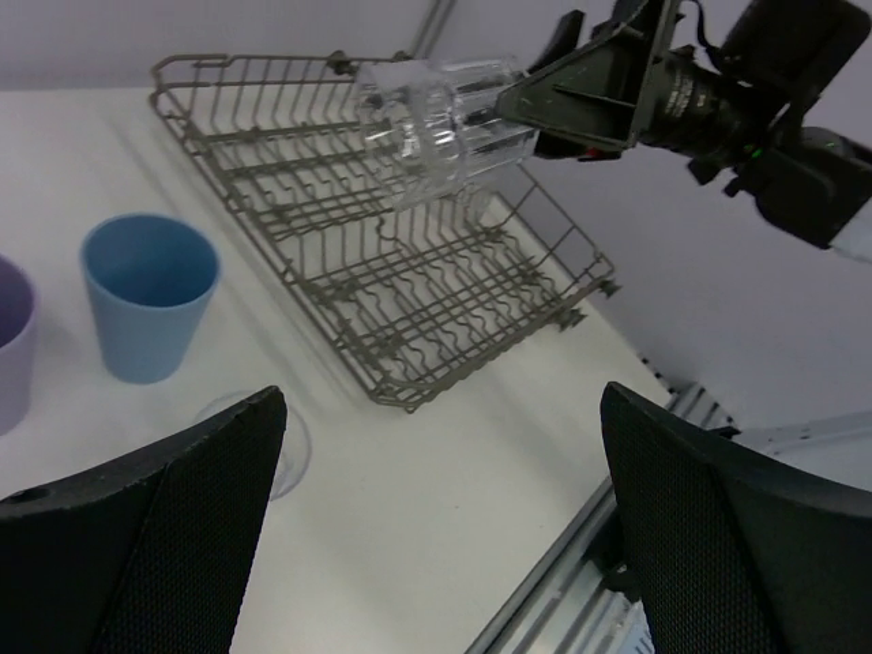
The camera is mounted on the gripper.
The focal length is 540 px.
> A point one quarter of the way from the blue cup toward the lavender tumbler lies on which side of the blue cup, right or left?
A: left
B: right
A
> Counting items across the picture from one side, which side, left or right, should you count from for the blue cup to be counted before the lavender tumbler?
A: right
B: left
A
